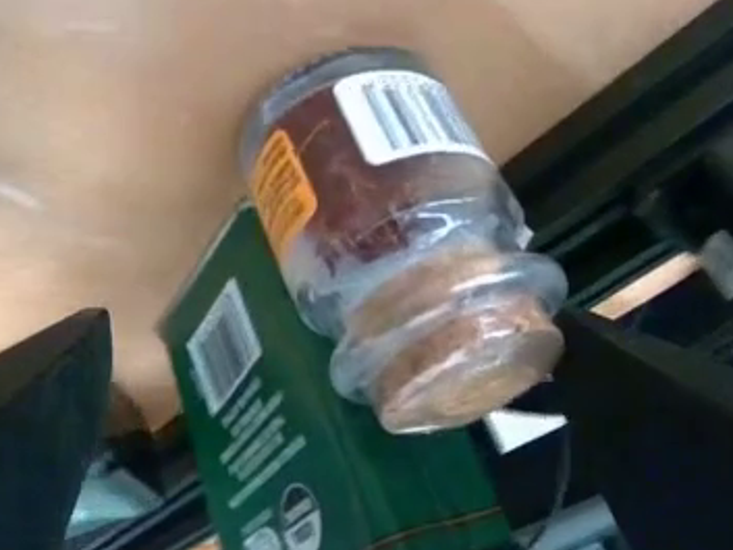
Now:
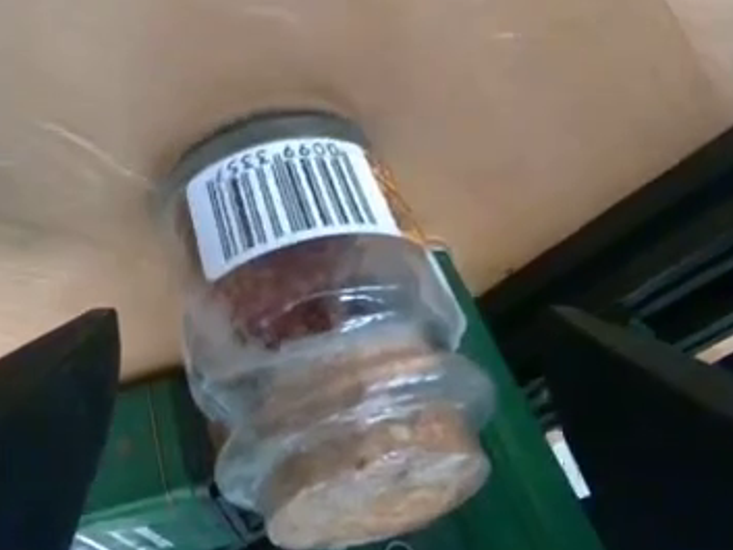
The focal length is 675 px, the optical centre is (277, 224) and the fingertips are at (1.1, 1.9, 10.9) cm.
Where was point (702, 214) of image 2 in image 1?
[564, 184]
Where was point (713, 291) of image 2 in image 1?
[581, 258]
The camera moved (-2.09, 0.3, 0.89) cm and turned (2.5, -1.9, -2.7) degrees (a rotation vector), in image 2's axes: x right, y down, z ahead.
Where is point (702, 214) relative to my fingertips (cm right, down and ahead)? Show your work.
Same point in image 1: (564, 184)
Lens distortion: small
With the camera's turn undone = (564, 184) rotated by (-2.5, 1.9, 2.7) degrees = (591, 227)
Parallax in x = 591 - 702 = -111 px
Pixels from centre = 591 - 277 = 314 px
Depth = (focal length * move right - pixels from centre * move ahead) / parallax = (675 * (-2.09) - 314 * 0.89) / (-111) = (-1410.75 - 279.46) / (-111) = -1690.21 / (-111) = 15.2 cm
Right of the camera = (x - centre x) * depth / focal length = (702 - 277) * 15.2 / 675 = 9.6 cm
Down from the camera = (y - centre y) * depth / focal length = (214 - 224) * 15.2 / 675 = -0.2 cm
Offset = (right, down, depth) - fingertips = (9.6, -0.2, 15.2) - (1.1, 1.9, 10.9) = (8.5, -2.1, 4.3) cm
If I closed now, would that point be between the fingertips? no
